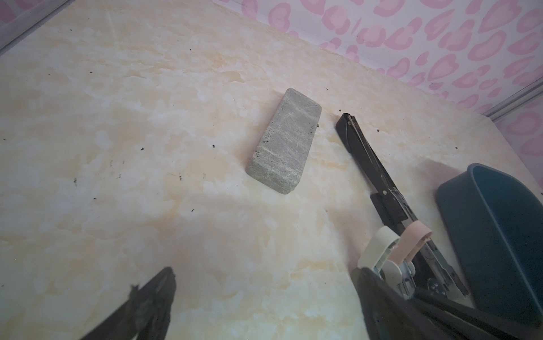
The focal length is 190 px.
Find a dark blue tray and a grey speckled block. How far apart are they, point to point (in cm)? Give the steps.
Dark blue tray: pixel (483, 222), depth ≈ 26.7 cm
Grey speckled block: pixel (276, 164), depth ≈ 22.8 cm
Gap in the image plane ≈ 30.5 cm
Depth gap = 26.7 - 22.8 = 3.9 cm
Straight-line distance = sqrt(gap in the image plane^2 + depth gap^2) = sqrt(30.5^2 + 3.9^2) = 30.7 cm
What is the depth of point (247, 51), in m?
0.384
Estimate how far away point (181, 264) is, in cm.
18.2
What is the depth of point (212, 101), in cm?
29.1
